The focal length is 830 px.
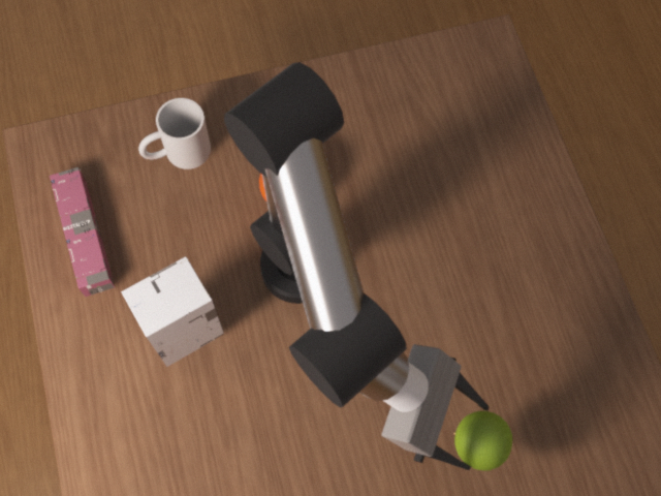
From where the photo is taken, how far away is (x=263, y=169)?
833mm

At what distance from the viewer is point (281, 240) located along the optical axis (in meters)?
1.01

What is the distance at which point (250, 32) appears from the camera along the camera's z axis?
240.7cm

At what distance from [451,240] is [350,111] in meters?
0.26

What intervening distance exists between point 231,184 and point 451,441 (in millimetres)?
493

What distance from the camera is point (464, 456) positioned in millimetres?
1020

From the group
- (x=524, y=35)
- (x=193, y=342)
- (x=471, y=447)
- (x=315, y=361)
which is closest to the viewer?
(x=315, y=361)

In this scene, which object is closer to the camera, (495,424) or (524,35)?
(495,424)

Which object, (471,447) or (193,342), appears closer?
(471,447)

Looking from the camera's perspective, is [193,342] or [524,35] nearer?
[193,342]

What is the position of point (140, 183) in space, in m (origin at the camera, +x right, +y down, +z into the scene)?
(-0.285, -0.097, 1.248)

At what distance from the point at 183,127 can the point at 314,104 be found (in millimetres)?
518

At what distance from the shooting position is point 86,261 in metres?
1.16

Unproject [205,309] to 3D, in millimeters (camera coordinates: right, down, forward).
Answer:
(-157, 77, 1034)

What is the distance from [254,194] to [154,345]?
0.31 meters

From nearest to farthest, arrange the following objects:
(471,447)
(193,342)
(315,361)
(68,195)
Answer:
1. (315,361)
2. (471,447)
3. (193,342)
4. (68,195)

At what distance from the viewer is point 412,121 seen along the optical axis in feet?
4.26

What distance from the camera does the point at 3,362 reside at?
203.9 centimetres

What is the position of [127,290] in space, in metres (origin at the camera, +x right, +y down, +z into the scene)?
(-0.250, 0.053, 1.019)

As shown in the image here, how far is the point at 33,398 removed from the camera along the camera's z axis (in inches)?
79.10

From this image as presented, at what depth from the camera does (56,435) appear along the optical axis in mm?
1110

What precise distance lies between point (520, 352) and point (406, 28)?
148.6 centimetres

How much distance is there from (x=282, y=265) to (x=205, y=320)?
0.412 ft
